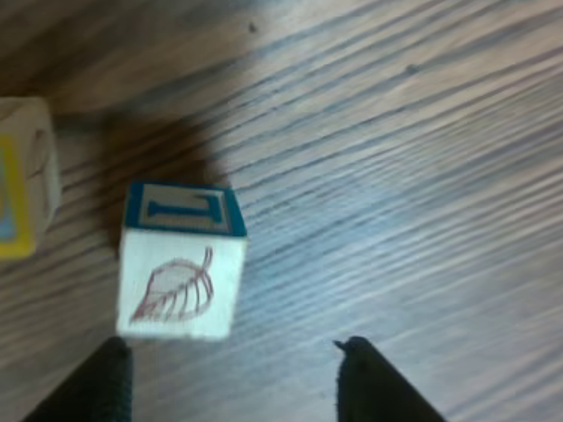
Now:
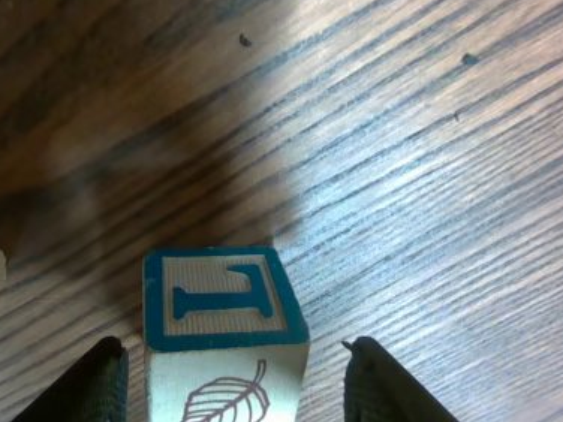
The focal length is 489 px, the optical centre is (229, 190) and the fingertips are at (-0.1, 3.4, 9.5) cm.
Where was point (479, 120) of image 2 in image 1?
[417, 117]
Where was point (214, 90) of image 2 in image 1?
[225, 60]
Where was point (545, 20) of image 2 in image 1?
[468, 48]
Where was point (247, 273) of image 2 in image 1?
[208, 199]
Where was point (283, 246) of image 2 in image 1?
[260, 196]
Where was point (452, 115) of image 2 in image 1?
[398, 110]
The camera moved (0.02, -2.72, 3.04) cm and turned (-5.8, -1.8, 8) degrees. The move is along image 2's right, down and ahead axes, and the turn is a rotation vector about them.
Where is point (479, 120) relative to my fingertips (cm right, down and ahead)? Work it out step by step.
In image 1: (417, 117)
Lens distortion: small
Without the rotation = (417, 117) rotated by (5.8, 1.8, -8) degrees = (423, 37)
Parallax in y = 37 - 120 = -83 px
Pixels from centre = 37 - 190 = -153 px
Depth = (focal length * move down - pixels from centre * move ahead) / parallax = (489 * (-2.72) - (-153) * 3.04) / (-83) = (-1330.08 - (-465.12)) / (-83) = -864.96 / (-83) = 10.4 cm
Right of the camera = (x - centre x) * depth / focal length = (479 - 229) * 10.4 / 489 = 5.3 cm
Down from the camera = (y - centre y) * depth / focal length = (120 - 190) * 10.4 / 489 = -1.5 cm
Offset = (right, down, depth) - fingertips = (5.3, -1.5, 10.4) - (-0.1, 3.4, 9.5) = (5.4, -4.9, 0.9) cm
Would closing now pinch that exact spot? no
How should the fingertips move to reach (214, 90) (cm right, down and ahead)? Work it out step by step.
In image 1: (225, 60)
Lens distortion: small
Without the rotation = (225, 60) rotated by (5.8, 1.8, -8) degrees = (218, 6)
Parallax in y = 6 - 90 = -84 px
Pixels from centre = 6 - 190 = -184 px
Depth = (focal length * move down - pixels from centre * move ahead) / parallax = (489 * (-2.72) - (-184) * 3.04) / (-84) = (-1330.08 - (-559.36)) / (-84) = -770.72 / (-84) = 9.2 cm
Right of the camera = (x - centre x) * depth / focal length = (214 - 229) * 9.2 / 489 = -0.3 cm
Down from the camera = (y - centre y) * depth / focal length = (90 - 190) * 9.2 / 489 = -1.9 cm
Offset = (right, down, depth) - fingertips = (-0.3, -1.9, 9.2) - (-0.1, 3.4, 9.5) = (-0.2, -5.3, -0.3) cm
Would closing now pinch that exact spot? no
